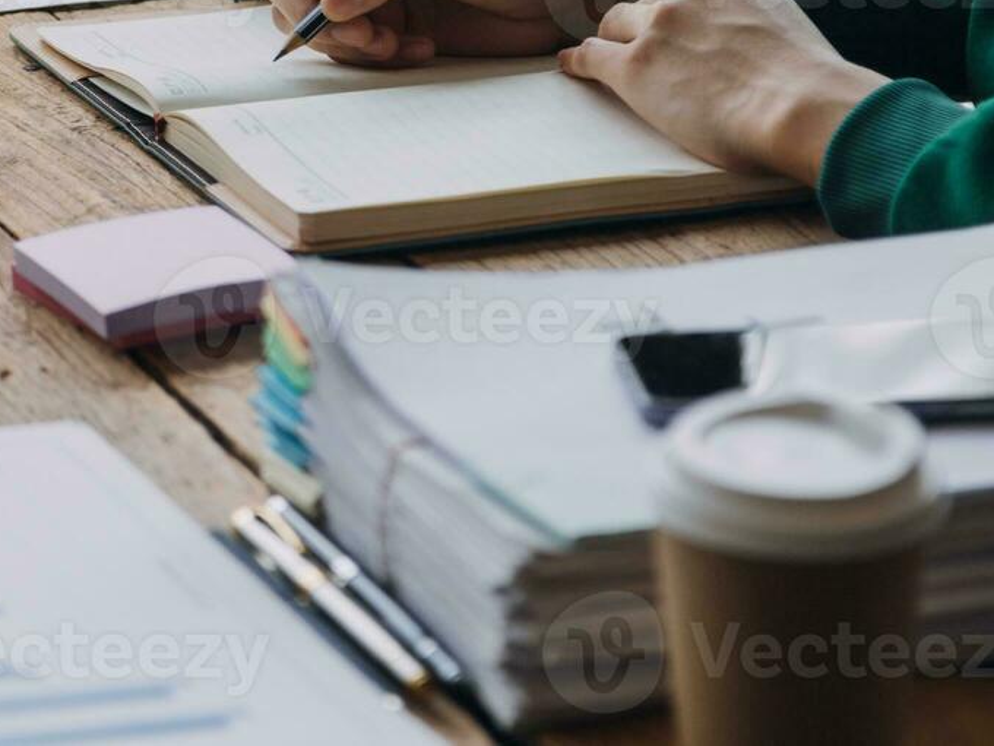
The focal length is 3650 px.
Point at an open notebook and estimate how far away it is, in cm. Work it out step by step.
Location: (379, 138)
Edges: (10, 35), (791, 196)
Apparent span = √((791 - 10)² + (196 - 35)²) = 797 px
True span ≈ 24.6 cm
Distance = focal length · true span / apparent span = 3650 · 24.6 / 797 = 112.7 cm
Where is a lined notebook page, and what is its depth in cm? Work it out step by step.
Location: (440, 141)
Edges: (192, 123), (712, 167)
Apparent span = √((712 - 192)² + (167 - 123)²) = 522 px
True span ≈ 16.1 cm
Distance = focal length · true span / apparent span = 3650 · 16.1 / 522 = 112.6 cm
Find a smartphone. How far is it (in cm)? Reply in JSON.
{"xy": [888, 366], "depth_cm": 93.1}
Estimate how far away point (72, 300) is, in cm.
104.2
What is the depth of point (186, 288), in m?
1.035
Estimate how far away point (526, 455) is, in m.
0.895
